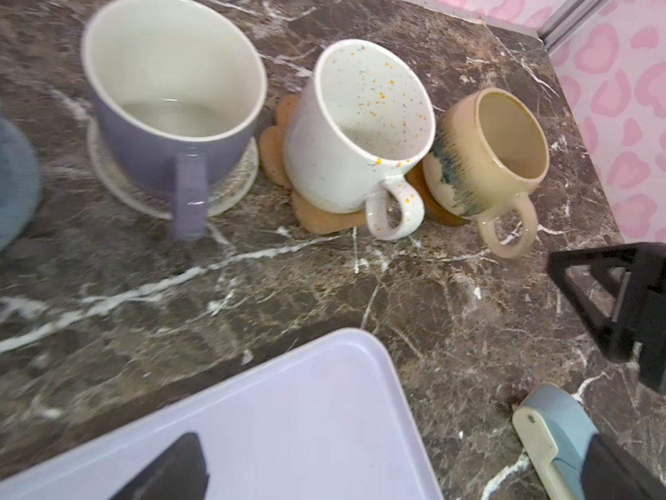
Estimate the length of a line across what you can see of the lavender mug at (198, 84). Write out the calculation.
True size ≈ 9.7 cm
Opposite edges: (111, 153), (251, 43)
Size in the image = √((251 − 111)² + (153 − 43)²) = 178 px
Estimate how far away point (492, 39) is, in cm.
55.9
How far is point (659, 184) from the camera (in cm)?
57.8
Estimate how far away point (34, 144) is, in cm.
24.7
